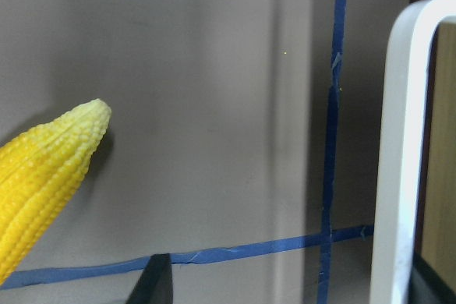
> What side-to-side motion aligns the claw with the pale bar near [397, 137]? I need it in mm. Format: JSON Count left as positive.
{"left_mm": -37}
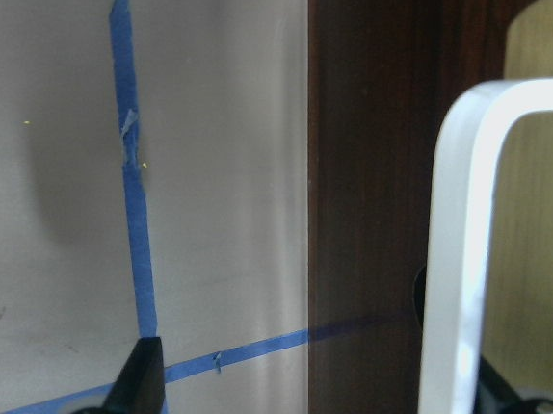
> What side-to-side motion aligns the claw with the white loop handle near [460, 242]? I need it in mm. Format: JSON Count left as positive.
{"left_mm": -42}
